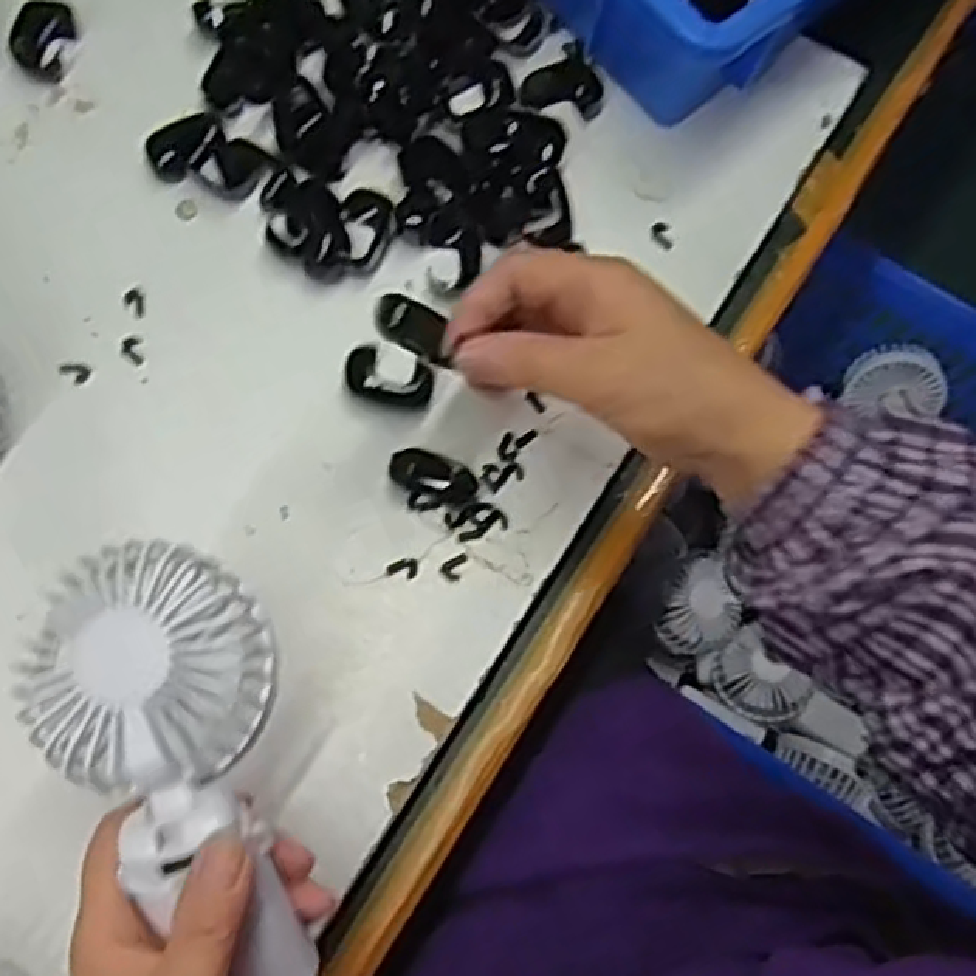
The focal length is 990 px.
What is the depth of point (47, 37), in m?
0.509
